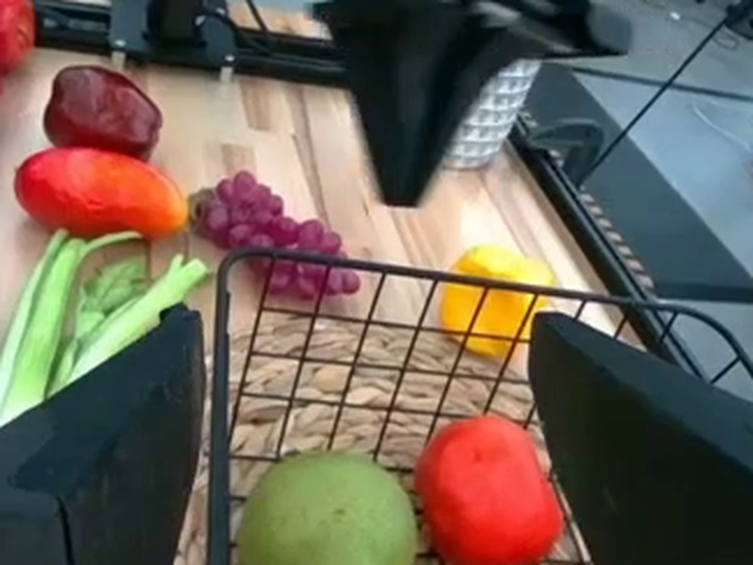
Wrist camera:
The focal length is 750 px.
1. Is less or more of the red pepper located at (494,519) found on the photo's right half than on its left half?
more
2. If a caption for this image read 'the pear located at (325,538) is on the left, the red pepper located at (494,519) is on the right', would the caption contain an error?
no
